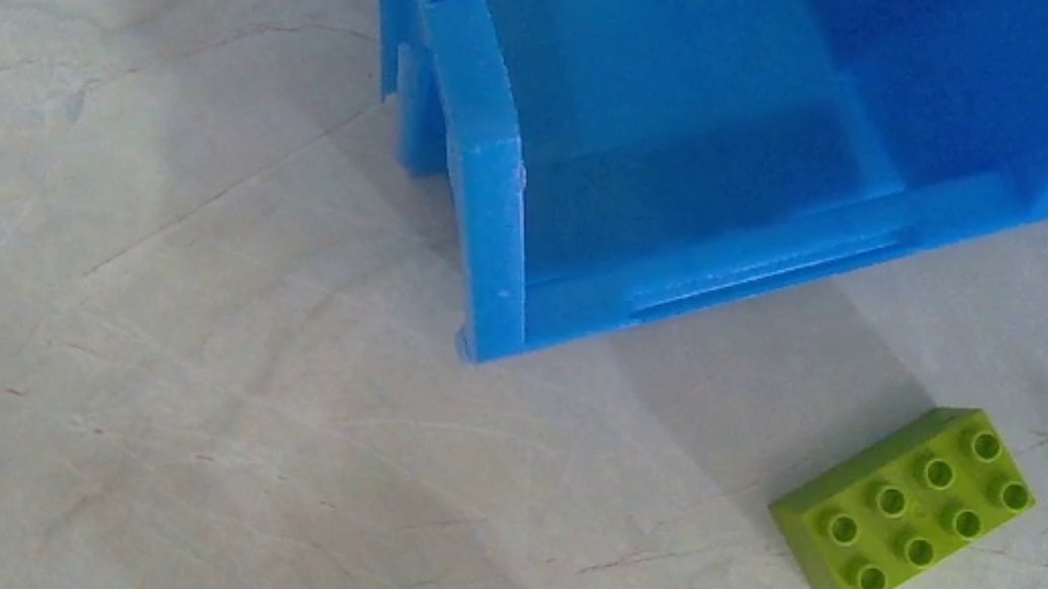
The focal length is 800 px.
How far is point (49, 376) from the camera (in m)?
0.237
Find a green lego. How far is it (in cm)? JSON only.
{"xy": [939, 484], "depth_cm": 22.5}
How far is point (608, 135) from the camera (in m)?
0.246
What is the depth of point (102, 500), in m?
0.235
